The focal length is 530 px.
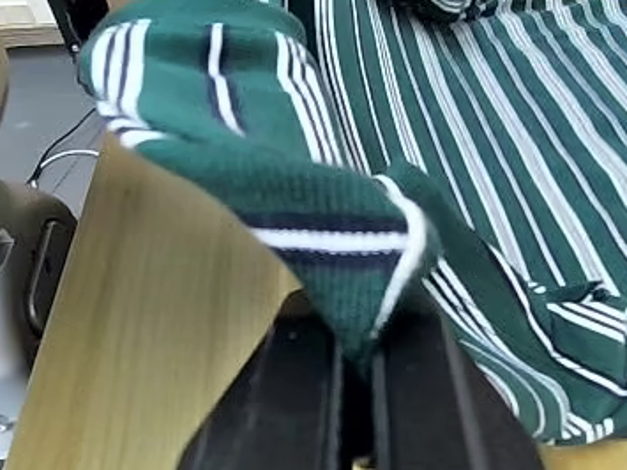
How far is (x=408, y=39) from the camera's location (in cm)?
30.6

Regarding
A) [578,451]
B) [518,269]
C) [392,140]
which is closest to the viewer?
[578,451]

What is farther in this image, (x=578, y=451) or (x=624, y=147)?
(x=624, y=147)

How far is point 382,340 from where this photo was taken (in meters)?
0.067

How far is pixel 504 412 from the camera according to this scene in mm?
61

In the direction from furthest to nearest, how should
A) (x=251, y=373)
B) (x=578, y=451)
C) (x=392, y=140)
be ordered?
(x=392, y=140) → (x=578, y=451) → (x=251, y=373)

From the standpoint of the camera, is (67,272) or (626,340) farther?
(67,272)

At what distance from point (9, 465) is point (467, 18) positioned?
0.314 metres

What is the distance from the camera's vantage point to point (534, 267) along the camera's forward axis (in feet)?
0.662

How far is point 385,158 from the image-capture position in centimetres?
24.7

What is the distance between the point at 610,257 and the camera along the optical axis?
20.2 cm

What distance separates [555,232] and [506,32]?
0.515 feet

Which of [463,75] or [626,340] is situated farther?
[463,75]

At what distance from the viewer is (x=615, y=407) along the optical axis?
6.49 inches

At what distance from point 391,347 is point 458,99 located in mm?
234

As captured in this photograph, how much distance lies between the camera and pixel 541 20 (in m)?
0.319

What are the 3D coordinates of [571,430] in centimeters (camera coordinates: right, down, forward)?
(8.0, 6.1, 16.0)

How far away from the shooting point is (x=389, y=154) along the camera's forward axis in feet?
0.814

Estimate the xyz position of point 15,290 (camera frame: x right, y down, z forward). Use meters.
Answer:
(-0.122, 0.023, 0.234)

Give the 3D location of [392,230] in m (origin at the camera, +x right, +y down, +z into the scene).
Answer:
(0.010, -0.001, 0.066)

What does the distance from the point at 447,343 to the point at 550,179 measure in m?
0.193

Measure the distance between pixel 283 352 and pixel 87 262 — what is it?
198 millimetres

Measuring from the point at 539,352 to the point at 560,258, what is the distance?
0.166 feet
